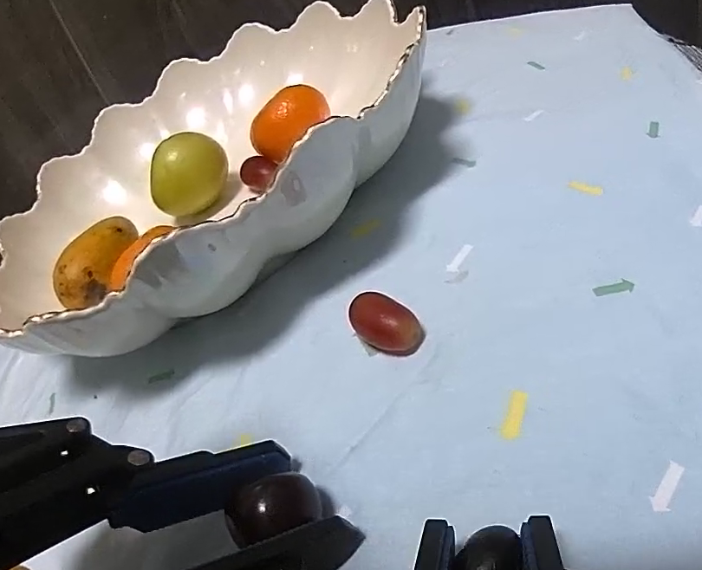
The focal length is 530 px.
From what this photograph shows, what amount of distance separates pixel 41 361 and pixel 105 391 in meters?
0.09

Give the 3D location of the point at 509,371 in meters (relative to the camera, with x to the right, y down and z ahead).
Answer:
(0.049, 0.026, 0.159)

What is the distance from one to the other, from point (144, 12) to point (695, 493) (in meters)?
0.61

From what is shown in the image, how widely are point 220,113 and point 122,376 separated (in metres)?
0.21

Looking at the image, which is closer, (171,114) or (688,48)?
(688,48)

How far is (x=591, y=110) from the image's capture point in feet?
0.81

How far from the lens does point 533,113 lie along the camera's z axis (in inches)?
10.43

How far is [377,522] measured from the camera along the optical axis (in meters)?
0.14

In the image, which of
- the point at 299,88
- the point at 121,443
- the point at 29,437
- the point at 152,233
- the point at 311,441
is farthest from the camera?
the point at 299,88

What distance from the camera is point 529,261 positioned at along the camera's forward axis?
18.8 cm

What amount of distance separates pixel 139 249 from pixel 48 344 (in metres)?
0.06

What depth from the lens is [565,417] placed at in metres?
0.14

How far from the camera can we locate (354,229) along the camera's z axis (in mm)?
247

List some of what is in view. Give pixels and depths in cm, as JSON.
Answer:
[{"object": "gold-rimmed bowl", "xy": [235, 266], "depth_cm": 19.4}, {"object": "plum", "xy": [274, 504], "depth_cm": 13.6}, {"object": "small dark oval fruit", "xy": [484, 569], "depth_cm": 10.4}]

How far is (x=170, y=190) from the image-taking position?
0.28 metres

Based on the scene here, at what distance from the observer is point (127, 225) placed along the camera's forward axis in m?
0.29

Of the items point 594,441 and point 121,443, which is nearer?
point 594,441

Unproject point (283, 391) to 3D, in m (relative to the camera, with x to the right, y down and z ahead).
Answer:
(-0.025, 0.038, 0.193)
